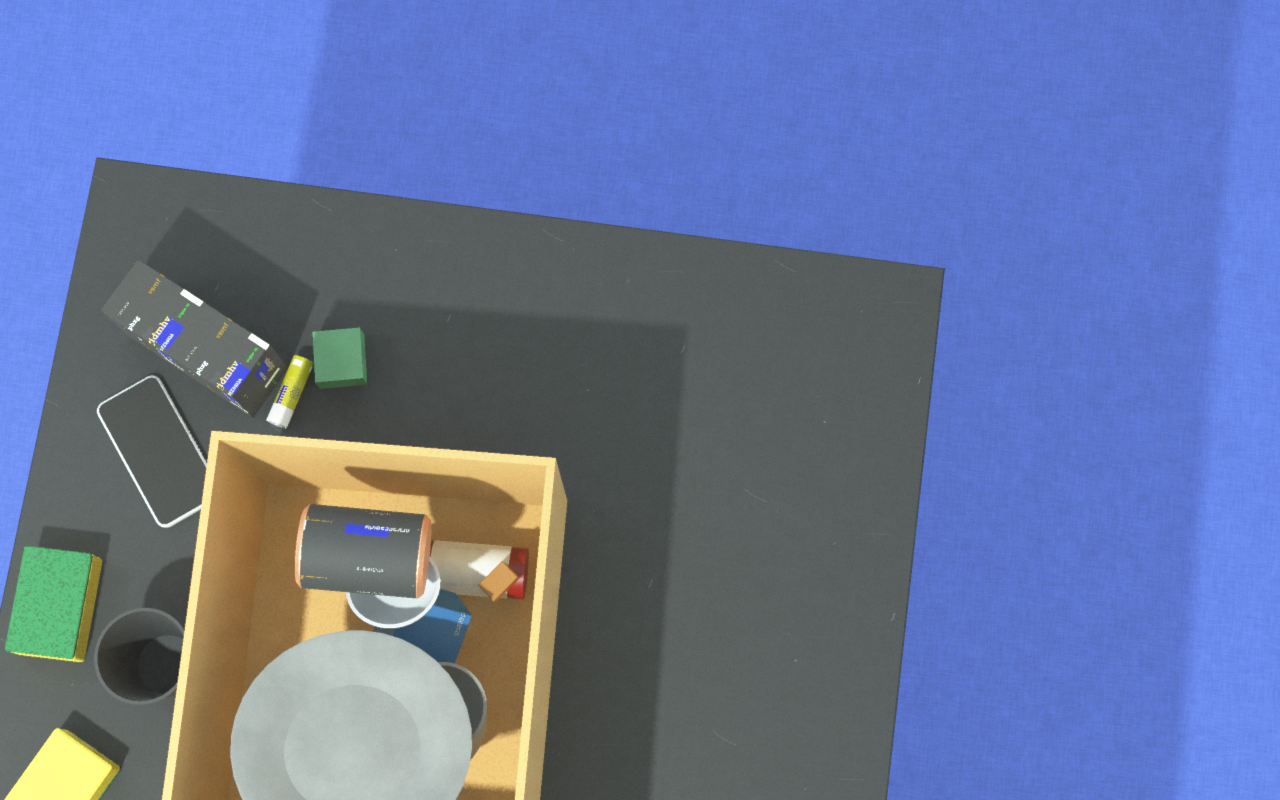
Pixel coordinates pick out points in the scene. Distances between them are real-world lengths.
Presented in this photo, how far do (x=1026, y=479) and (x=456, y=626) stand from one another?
1213 mm

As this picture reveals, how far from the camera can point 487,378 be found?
1888 millimetres

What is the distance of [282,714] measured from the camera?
5.403 feet

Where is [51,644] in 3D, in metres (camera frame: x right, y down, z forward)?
(-0.555, 0.230, 1.795)

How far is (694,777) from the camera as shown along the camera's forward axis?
1.801 m

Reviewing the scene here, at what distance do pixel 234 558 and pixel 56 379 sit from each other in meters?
0.304

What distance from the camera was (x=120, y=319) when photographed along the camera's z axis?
1.805 meters

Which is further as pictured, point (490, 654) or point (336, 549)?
point (490, 654)

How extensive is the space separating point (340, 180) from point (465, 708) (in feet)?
4.375

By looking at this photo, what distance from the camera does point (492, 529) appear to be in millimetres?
1852

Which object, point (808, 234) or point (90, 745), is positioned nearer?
point (90, 745)

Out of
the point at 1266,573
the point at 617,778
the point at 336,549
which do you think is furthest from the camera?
the point at 1266,573

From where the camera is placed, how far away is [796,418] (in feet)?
6.155

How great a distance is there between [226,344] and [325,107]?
111.0cm

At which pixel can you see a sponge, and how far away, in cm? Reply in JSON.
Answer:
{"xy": [53, 604], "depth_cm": 180.3}

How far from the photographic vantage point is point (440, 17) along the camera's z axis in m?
2.867

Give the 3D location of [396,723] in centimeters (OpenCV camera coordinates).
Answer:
(-21.2, 28.2, 165.9)

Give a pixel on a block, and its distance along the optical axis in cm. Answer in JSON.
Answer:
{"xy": [499, 581], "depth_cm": 177.6}

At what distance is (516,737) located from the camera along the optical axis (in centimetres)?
180.8
